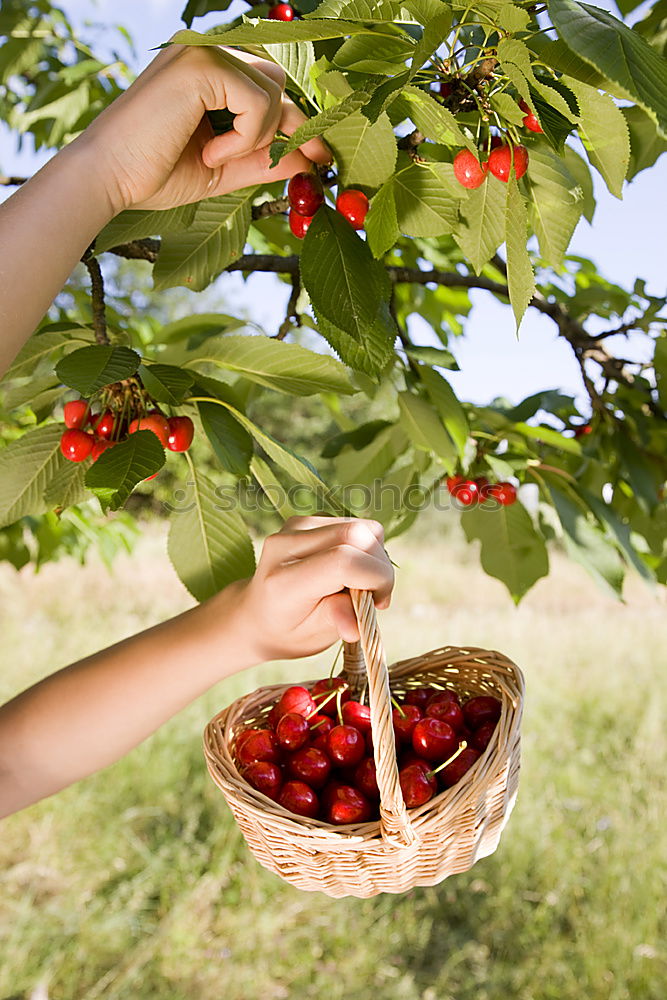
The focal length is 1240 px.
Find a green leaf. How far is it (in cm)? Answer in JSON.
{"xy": [275, 365], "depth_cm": 86.5}
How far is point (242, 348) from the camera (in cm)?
87.2
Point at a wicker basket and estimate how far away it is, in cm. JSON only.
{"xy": [396, 827], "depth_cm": 75.3}
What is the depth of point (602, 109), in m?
0.629
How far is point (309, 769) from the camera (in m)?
0.852
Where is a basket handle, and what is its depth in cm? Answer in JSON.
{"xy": [379, 717], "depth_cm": 75.0}
